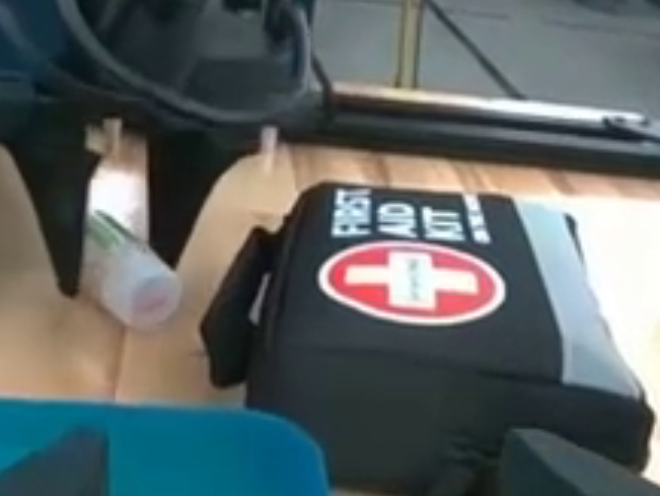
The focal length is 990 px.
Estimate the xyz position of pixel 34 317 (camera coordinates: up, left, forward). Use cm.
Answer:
(-3.1, 13.0, 42.4)

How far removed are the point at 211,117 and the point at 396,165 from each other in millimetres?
326

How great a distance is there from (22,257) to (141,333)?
3.48 inches

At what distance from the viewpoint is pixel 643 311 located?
1.750 feet

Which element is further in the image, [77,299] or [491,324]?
[77,299]

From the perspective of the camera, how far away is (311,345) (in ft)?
1.066

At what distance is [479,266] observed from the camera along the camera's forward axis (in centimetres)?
38.0

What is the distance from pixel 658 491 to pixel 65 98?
325mm

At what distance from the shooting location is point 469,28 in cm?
513.7

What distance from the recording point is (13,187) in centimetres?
55.2

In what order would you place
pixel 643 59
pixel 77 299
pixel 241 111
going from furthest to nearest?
pixel 643 59
pixel 77 299
pixel 241 111

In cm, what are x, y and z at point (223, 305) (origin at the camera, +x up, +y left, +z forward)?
(-2.2, 4.2, 38.0)

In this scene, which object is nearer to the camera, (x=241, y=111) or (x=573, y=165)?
(x=241, y=111)

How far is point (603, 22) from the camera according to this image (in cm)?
564.5

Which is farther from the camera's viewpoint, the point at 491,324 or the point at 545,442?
the point at 491,324

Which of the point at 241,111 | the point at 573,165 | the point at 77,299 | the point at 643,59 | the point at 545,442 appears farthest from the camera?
the point at 643,59

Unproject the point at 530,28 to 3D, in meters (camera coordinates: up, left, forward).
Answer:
(1.123, -1.015, 5.297)

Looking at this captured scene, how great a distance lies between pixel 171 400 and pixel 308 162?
30.9 centimetres

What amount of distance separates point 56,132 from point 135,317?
8.7cm

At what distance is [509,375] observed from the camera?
0.323 meters

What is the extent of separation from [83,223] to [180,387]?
8.4 cm

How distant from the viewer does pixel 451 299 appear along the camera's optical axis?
1.153 ft

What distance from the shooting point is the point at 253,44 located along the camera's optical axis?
374 millimetres
